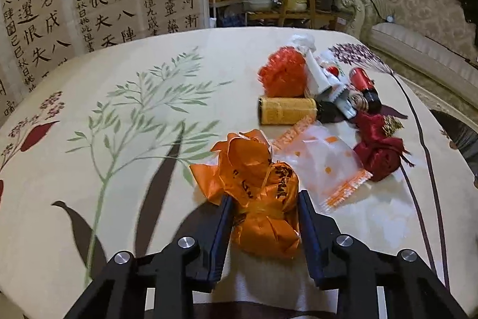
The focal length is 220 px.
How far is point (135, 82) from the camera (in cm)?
26.2
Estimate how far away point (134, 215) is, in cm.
13.3
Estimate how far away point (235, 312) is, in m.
0.096
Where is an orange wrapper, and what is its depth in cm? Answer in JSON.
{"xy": [262, 185], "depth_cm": 11.4}
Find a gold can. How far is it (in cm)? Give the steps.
Location: (274, 111)
Edge pixels: (257, 110), (317, 110)
Size in the image = 317 - 257 = 60 px
Real size: about 5.2 cm
Distance from the camera = focal length * real size / size in the image = 220 * 5.2 / 60 = 19.1 cm
